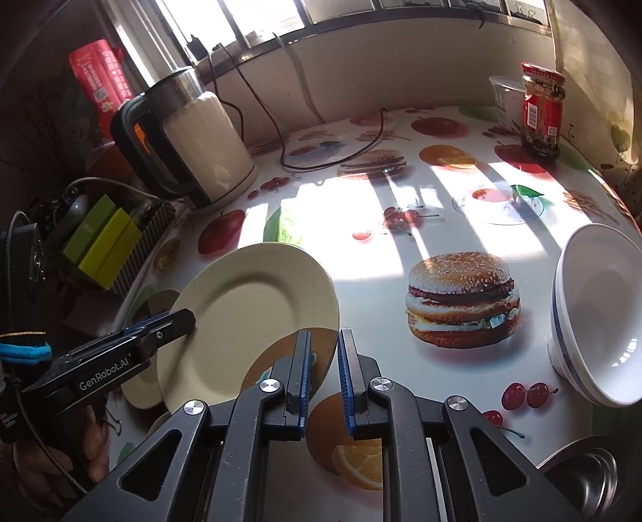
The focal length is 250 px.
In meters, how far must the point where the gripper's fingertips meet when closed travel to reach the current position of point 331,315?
0.015

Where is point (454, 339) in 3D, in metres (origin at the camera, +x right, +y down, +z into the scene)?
(0.093, 0.046, 0.149)

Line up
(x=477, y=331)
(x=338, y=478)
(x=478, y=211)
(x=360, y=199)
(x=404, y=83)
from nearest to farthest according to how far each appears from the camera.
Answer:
(x=338, y=478) → (x=477, y=331) → (x=478, y=211) → (x=360, y=199) → (x=404, y=83)

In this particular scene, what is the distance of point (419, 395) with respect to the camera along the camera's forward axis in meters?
0.137

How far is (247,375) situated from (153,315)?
0.205 metres

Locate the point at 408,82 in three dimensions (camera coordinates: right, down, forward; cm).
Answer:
(17.2, -37.4, 35.6)

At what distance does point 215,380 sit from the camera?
14.1 cm

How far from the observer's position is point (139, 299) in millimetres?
308

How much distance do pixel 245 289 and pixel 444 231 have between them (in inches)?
6.97

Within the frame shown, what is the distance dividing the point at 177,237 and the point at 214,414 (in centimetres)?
38.3

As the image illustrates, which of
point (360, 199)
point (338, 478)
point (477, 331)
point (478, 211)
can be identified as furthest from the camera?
point (360, 199)

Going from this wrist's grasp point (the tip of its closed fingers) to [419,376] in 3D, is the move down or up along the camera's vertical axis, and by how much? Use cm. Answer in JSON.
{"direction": "down", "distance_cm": 3.2}

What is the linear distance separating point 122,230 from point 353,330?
18.31 inches

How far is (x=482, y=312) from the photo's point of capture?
0.151 m

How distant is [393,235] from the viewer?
0.721 ft

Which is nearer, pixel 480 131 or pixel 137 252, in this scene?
pixel 480 131

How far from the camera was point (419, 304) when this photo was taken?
17.3 centimetres

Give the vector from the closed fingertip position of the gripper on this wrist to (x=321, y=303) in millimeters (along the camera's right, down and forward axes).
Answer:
(-1, -19, 8)

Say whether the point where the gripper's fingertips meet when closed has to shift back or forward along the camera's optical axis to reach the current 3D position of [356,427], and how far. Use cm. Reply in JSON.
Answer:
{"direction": "back", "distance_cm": 6.5}

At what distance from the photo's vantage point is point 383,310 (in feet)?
0.593

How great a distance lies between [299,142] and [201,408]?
46.7 cm

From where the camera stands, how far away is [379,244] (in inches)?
8.62

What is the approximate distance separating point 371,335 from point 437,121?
380 millimetres

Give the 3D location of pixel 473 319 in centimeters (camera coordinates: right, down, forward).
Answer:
(11.0, 3.3, 15.1)

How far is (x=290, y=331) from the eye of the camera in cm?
14.3

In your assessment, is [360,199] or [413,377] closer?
[413,377]

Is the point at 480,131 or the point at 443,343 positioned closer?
the point at 443,343
